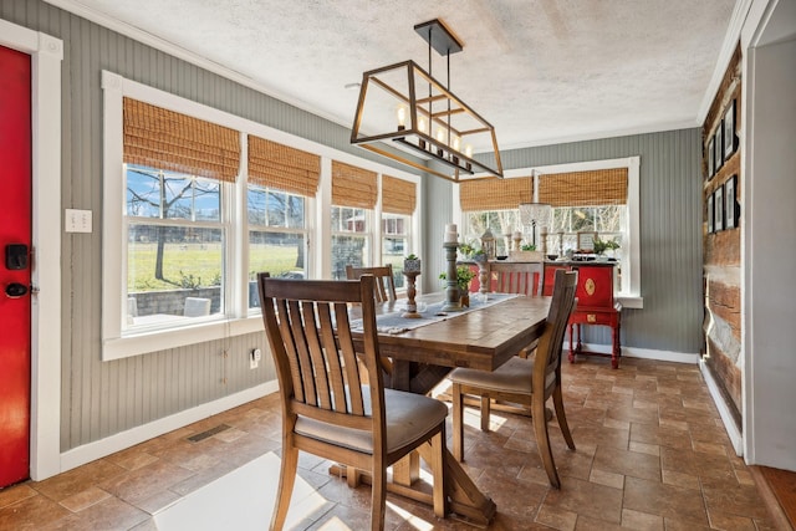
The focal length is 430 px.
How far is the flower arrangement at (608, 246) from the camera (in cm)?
471.1
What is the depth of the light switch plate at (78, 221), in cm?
234.6
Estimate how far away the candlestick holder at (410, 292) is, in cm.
228.5
